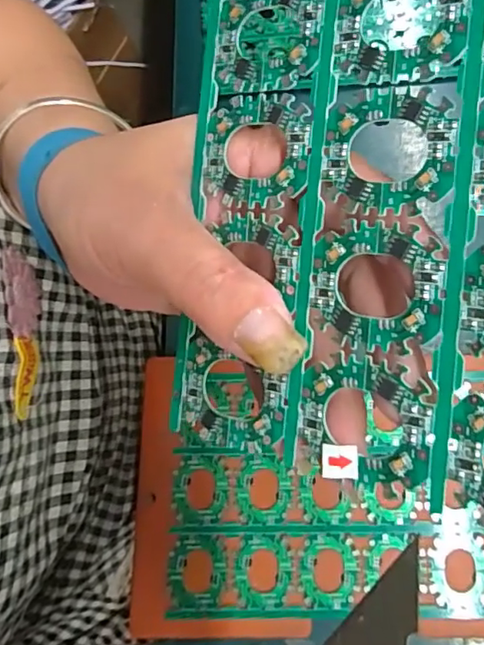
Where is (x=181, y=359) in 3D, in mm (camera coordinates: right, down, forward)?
(-16, 9, 165)

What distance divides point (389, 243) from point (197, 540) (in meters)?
0.230

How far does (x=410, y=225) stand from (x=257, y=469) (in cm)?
21.1

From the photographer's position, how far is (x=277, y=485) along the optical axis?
0.304m

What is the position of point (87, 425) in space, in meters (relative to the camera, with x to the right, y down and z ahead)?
(-0.077, 0.048, 0.298)

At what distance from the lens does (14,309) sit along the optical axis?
0.235 m

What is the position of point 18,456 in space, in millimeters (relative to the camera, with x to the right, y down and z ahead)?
(-91, 52, 248)

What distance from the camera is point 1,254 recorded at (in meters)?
0.234

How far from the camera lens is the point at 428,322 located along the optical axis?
0.401ft

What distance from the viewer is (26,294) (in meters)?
0.251

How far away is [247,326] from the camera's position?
0.444ft

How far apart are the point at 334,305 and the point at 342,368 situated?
0.052 feet

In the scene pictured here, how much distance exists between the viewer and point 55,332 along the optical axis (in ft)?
0.931

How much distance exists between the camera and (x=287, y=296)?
142 mm

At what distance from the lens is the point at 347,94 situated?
12.7 cm

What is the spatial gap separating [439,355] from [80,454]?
8.69 inches
